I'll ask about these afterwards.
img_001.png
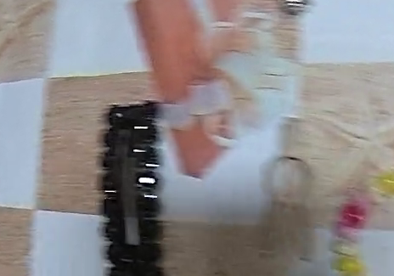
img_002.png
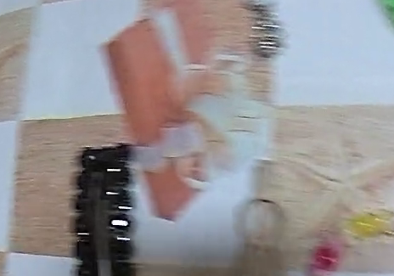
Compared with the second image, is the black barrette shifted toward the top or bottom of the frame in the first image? Top.
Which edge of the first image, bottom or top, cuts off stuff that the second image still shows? Top.
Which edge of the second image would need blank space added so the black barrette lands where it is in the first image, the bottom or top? Bottom.
